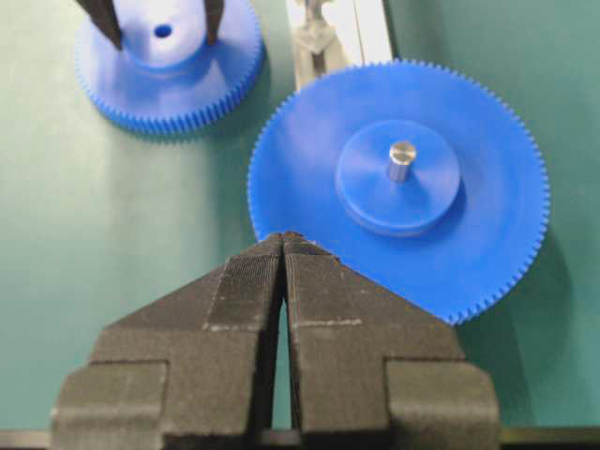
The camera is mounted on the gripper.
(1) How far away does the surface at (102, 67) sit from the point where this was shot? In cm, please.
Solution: about 39 centimeters
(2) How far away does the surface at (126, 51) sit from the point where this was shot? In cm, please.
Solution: about 39 centimeters
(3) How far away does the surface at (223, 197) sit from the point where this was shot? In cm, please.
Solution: about 37 centimeters
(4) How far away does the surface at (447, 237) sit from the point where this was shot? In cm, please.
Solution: about 30 centimeters
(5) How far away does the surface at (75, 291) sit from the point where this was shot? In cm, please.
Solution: about 35 centimeters
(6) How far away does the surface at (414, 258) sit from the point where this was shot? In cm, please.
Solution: about 29 centimeters
